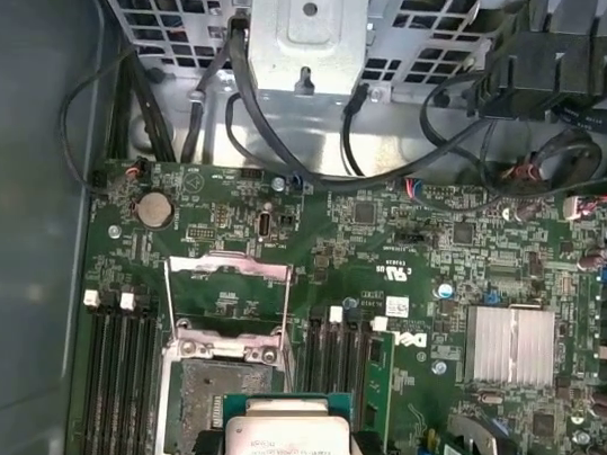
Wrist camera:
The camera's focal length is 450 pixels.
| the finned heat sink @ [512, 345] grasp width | 4.7 centimetres |
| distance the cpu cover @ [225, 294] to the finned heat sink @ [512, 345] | 16.3 centimetres |
